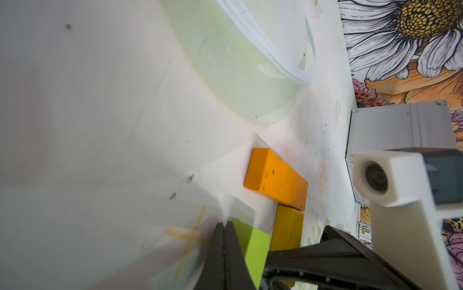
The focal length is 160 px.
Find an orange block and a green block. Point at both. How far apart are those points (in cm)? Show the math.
Orange block: at (272, 178), depth: about 11.4 cm
Green block: at (254, 240), depth: about 9.9 cm
Offset in the image plane: about 3.5 cm
Depth offset = 11.4 - 9.9 = 1.5 cm
Total distance = sqrt(offset in the image plane^2 + depth offset^2) = sqrt(3.5^2 + 1.5^2) = 3.8 cm
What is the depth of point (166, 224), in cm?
7.4
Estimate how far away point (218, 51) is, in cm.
9.5
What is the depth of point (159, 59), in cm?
7.1
